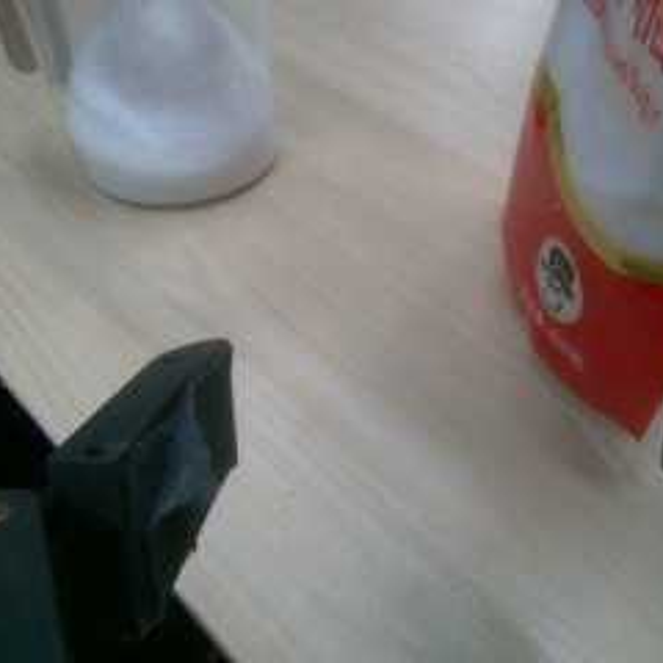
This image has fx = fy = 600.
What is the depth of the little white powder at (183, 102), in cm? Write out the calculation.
Real span ≈ 6.9 cm
Endpoints: (67, 102), (272, 102)
Span in the image = 272 - 67 = 205 px
Depth = focal length · real span / span in the image = 600 · 6.9 / 205 = 20.2 cm
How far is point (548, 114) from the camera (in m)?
0.16
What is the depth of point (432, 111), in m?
0.29
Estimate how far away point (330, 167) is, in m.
0.25
